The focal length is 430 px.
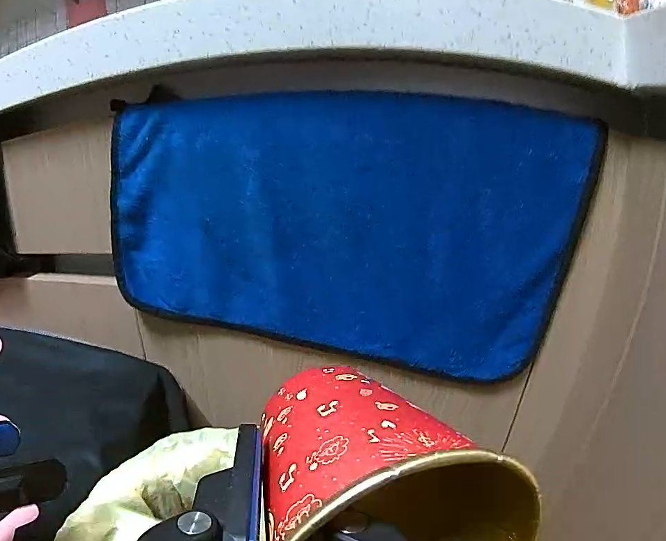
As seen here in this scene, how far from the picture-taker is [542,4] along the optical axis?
0.704ft

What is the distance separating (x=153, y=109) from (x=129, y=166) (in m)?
0.050

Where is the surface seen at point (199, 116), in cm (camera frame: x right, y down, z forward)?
(-9.6, -11.8, 29.8)

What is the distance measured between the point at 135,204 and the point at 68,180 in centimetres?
8.7

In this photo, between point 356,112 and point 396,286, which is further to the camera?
point 396,286

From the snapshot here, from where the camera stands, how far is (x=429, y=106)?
27.2 centimetres

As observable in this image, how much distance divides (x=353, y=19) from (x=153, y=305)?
28.3 cm

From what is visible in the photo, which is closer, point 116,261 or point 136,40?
point 136,40

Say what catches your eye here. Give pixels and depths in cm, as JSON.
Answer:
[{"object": "grey counter", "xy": [342, 20], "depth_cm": 24.2}, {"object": "red paper cup", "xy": [363, 438], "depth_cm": 8.8}]

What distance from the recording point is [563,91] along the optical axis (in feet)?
0.841

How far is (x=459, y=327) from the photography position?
321 millimetres

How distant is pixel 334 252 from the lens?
1.039 feet

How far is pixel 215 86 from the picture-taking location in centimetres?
30.1

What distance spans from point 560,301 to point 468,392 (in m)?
0.110

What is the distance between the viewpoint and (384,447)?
0.082m

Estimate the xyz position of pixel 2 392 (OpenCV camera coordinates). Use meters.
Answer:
(-0.340, 0.119, 0.334)

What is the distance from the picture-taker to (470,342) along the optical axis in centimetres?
32.4
